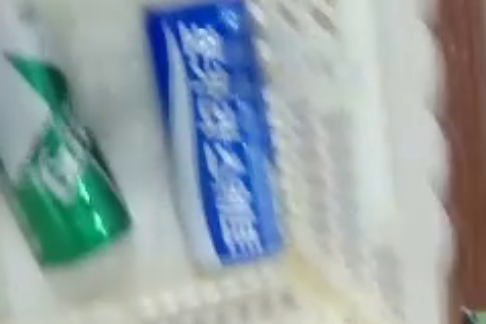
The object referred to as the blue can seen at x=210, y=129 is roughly 5.0 inches long.
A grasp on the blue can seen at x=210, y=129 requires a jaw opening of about 1.9 inches.
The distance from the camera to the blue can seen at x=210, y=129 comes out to 13.2 inches.
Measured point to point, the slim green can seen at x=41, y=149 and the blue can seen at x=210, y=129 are 3.0 inches apart.
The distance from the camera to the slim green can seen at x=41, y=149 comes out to 12.5 inches.
